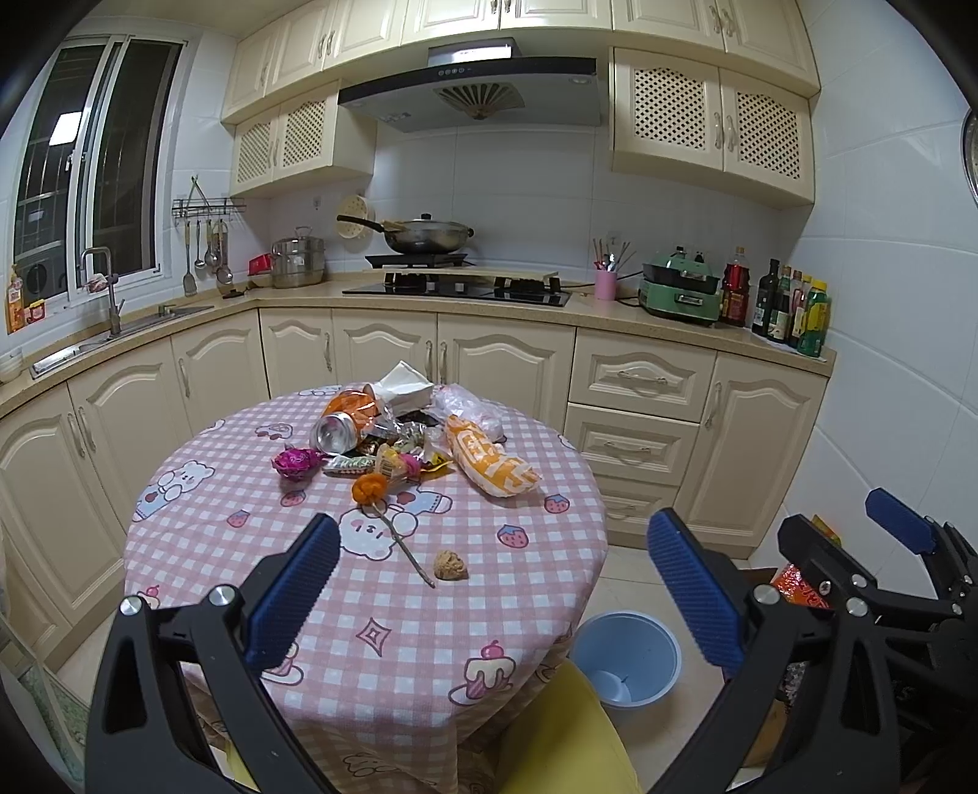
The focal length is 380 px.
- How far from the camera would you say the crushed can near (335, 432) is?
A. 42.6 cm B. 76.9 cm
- A
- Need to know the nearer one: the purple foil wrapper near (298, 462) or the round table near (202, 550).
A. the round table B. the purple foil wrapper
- A
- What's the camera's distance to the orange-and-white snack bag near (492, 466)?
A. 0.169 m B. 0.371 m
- B
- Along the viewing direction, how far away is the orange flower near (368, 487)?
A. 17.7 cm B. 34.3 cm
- B
